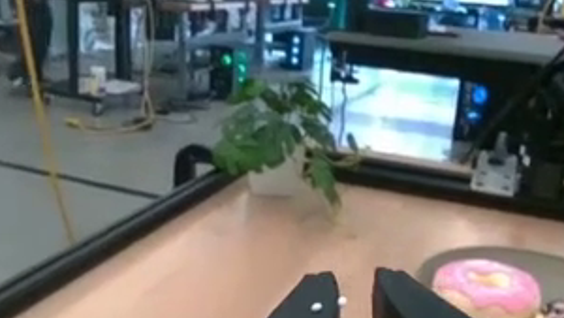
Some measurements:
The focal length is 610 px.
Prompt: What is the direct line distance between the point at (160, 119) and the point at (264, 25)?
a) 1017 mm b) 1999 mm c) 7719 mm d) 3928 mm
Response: a

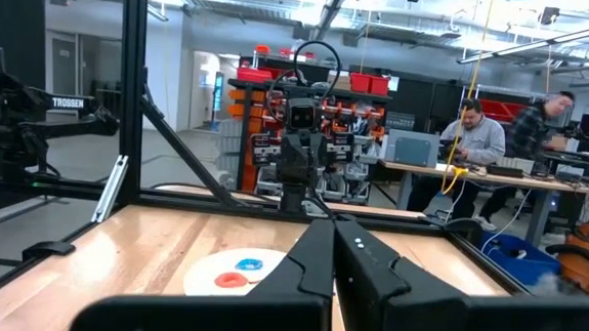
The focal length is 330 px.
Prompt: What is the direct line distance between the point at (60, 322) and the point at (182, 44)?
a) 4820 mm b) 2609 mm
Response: a

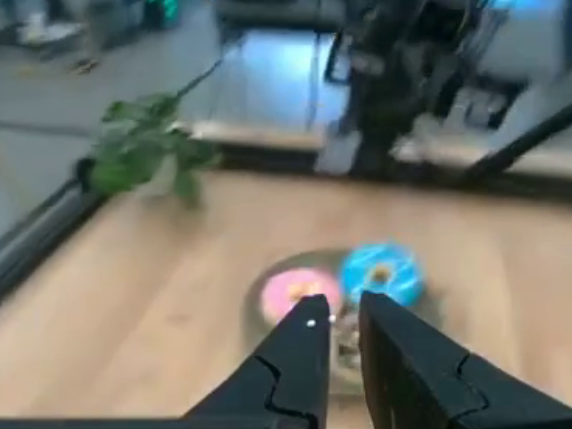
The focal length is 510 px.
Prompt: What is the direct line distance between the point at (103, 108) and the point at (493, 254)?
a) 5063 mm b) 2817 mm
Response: b

